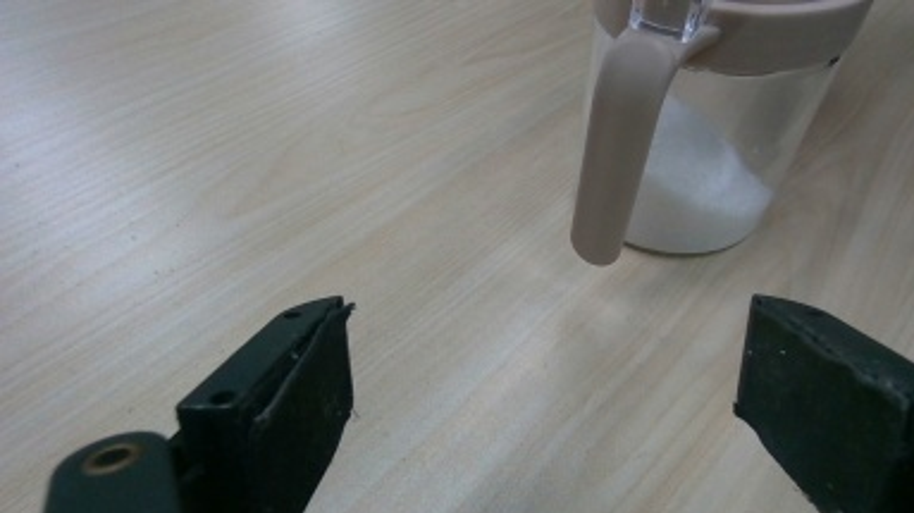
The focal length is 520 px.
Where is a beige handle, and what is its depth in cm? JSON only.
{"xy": [645, 56], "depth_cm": 12.6}
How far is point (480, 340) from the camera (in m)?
0.179
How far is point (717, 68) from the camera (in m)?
0.141
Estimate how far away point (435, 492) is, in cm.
14.5
